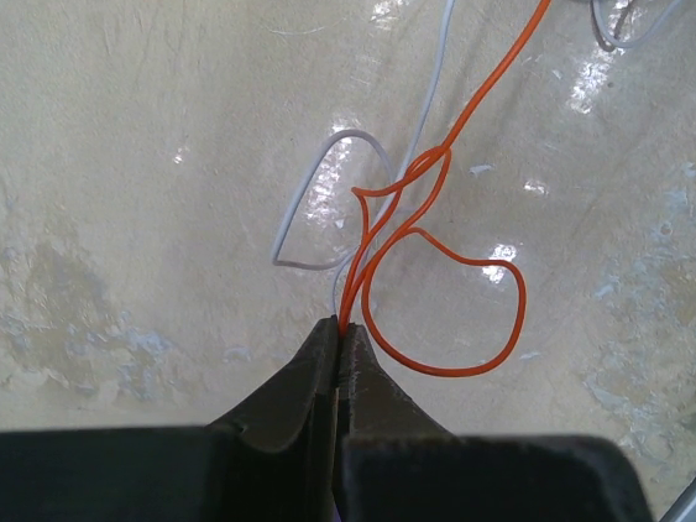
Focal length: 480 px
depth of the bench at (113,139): 20.3 cm
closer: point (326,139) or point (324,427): Point (324,427)
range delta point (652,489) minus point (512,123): 4.0 cm
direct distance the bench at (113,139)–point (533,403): 21.2 cm
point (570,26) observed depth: 15.7 cm
